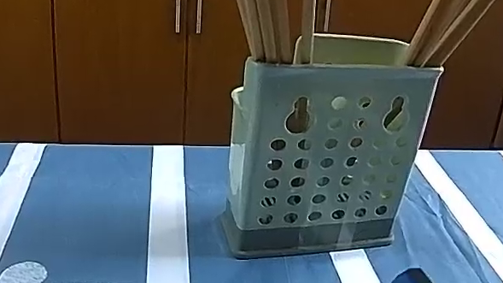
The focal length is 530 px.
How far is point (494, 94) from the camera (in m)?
1.644
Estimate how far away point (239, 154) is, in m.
0.343
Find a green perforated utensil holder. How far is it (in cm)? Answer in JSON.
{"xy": [325, 136], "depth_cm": 32.4}
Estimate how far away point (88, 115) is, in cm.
155.6
